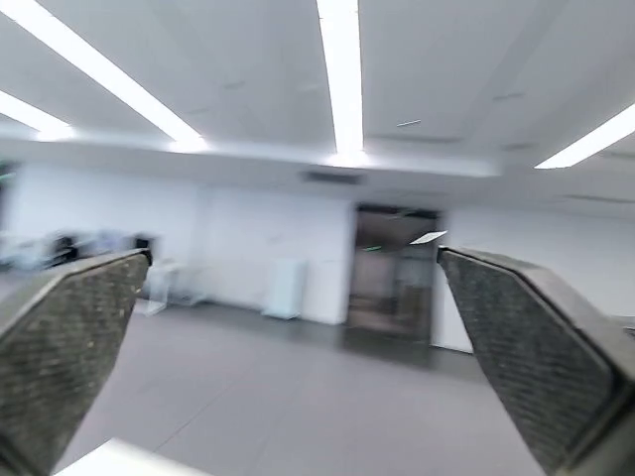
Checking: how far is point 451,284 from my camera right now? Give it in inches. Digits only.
3.5
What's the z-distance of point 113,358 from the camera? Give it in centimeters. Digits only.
7.7
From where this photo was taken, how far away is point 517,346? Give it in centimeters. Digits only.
6.4
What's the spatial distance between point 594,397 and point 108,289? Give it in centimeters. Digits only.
10.0
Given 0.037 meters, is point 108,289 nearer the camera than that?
no
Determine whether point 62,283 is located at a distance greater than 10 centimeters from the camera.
no
